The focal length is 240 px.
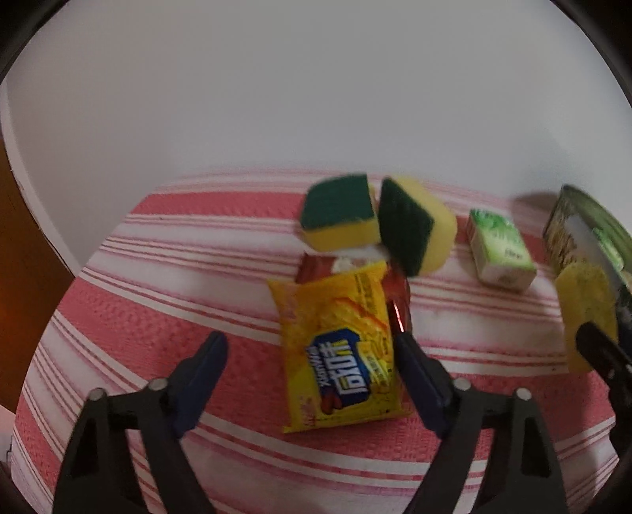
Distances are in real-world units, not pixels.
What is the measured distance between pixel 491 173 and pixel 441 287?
221 mm

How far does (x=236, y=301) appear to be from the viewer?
16.7cm

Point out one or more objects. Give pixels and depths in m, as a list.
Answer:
- green tissue pack (502, 249): 0.140 m
- yellow crinkled snack packet (340, 348): 0.100 m

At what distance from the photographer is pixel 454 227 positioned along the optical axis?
5.05 inches

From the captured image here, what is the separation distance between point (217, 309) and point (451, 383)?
150 mm

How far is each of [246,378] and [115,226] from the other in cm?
65.8

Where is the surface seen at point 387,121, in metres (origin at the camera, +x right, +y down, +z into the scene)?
(0.094, -0.181, 0.240)

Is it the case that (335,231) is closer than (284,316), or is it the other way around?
(284,316)

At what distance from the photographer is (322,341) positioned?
102 millimetres

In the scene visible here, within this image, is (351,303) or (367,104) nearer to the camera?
(351,303)

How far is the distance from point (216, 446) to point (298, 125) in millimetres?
331

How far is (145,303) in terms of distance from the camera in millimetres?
169

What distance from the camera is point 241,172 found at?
1.048ft

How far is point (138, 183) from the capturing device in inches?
15.27

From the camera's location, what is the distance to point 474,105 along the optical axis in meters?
0.19

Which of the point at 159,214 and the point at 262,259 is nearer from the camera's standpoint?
the point at 262,259

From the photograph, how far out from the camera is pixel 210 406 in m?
0.12

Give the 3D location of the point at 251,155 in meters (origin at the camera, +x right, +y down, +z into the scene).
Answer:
(-0.084, -0.167, 0.314)
